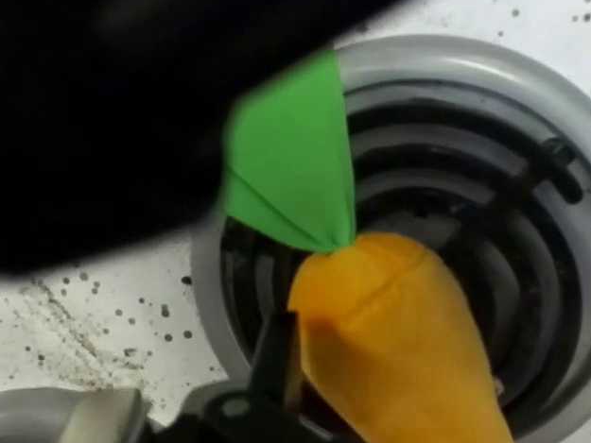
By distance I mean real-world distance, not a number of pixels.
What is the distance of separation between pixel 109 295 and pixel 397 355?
10.7 centimetres

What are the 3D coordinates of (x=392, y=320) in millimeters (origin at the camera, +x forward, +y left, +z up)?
(157, -22, -23)

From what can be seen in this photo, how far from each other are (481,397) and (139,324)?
11.4cm

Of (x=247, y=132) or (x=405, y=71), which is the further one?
(x=405, y=71)

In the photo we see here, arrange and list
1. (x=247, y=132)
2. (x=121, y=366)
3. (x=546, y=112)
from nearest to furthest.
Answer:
(x=247, y=132), (x=546, y=112), (x=121, y=366)

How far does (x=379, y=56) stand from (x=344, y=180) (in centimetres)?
4.4

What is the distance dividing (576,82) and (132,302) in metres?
0.15

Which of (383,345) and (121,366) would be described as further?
(121,366)

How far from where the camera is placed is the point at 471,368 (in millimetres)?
165

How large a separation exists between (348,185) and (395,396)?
0.05m

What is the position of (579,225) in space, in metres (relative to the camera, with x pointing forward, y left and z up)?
(0.179, -0.076, -0.001)

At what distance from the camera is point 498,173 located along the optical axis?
0.18m

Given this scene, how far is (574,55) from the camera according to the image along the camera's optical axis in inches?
7.03

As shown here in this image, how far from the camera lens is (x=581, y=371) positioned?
7.39 inches

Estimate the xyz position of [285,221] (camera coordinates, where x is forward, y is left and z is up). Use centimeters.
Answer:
(15.8, 0.2, 0.0)

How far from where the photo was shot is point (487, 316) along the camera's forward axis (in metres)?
0.19

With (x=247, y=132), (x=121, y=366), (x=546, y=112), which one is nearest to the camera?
(x=247, y=132)

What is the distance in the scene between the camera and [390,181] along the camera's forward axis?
184 mm

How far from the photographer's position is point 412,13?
186 mm

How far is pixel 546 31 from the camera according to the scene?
0.587 feet

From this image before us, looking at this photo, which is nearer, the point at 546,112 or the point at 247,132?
the point at 247,132

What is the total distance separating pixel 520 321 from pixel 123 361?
0.13 metres

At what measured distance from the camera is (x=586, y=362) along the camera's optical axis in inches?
7.36
